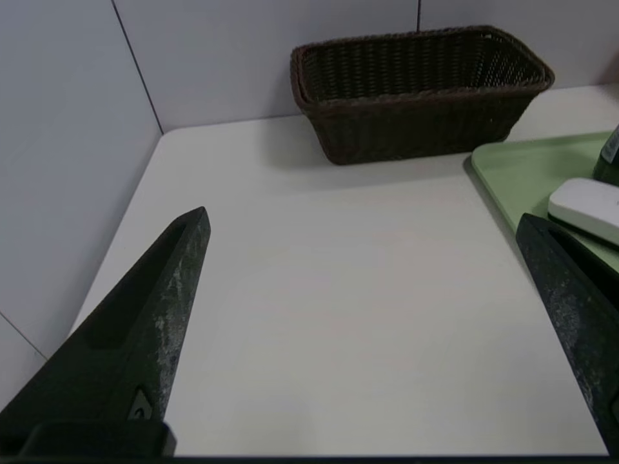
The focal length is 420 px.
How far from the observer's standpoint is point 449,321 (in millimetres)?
340

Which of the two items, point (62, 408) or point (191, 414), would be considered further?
point (191, 414)

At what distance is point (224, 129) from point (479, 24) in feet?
1.31

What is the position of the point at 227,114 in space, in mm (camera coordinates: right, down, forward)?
(-126, -183, 653)

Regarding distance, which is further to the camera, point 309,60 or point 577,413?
point 309,60

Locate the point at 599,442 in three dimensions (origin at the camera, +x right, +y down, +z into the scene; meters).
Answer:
(0.189, 0.137, 0.257)

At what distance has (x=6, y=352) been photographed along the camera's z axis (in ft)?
1.09

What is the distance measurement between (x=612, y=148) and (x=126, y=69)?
59.7 cm

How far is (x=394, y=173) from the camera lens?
20.04 inches

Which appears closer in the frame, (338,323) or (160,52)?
(338,323)

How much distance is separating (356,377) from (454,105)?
307 mm

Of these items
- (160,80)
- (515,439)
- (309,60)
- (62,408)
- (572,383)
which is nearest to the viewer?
(62,408)

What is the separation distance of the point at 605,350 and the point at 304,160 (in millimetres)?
495

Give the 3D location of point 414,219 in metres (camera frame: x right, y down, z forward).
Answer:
(0.113, -0.013, 0.441)

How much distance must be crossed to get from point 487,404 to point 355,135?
314 mm

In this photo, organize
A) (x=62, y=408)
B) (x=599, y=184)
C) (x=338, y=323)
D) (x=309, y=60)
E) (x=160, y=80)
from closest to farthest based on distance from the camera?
(x=62, y=408), (x=338, y=323), (x=599, y=184), (x=309, y=60), (x=160, y=80)

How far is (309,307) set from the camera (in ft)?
1.21

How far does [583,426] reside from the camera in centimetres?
26.5

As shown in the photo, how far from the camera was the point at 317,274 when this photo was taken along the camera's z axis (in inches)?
15.68

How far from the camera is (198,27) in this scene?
0.57 metres

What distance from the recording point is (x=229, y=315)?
0.37 m

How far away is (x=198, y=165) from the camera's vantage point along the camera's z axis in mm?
574

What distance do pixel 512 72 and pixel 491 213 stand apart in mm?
210
